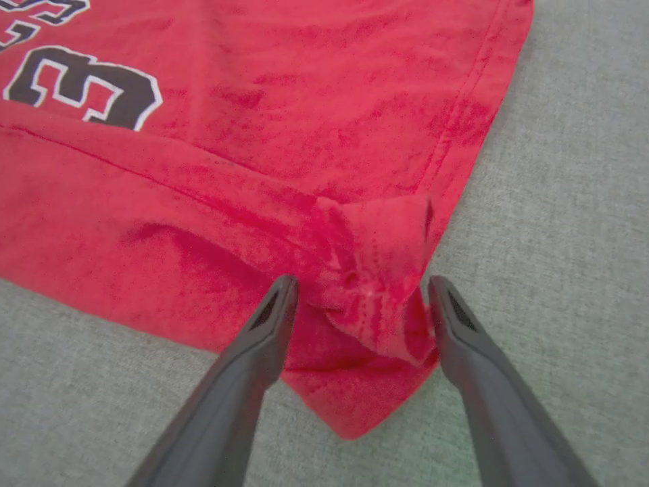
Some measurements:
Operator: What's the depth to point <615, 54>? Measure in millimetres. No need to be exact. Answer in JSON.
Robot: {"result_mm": 149}
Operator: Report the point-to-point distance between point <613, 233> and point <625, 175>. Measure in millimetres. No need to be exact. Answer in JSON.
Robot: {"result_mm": 31}
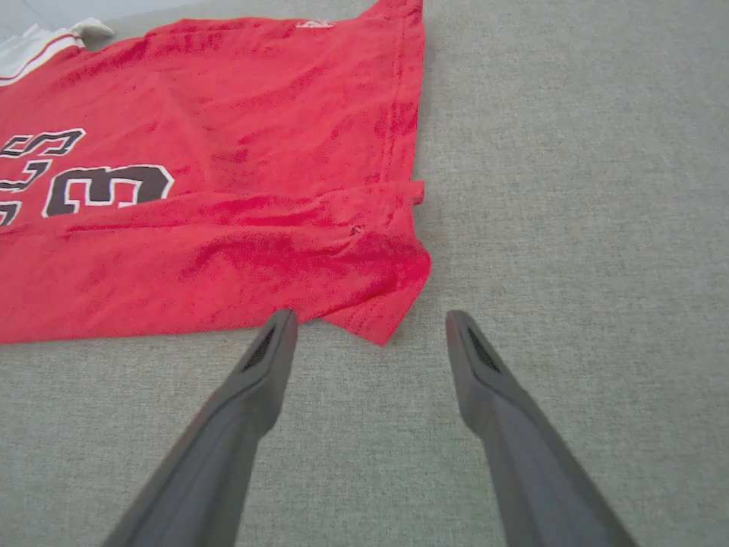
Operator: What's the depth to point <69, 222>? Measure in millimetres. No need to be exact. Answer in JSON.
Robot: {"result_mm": 211}
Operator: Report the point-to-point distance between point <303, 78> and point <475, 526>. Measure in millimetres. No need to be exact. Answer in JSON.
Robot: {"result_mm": 256}
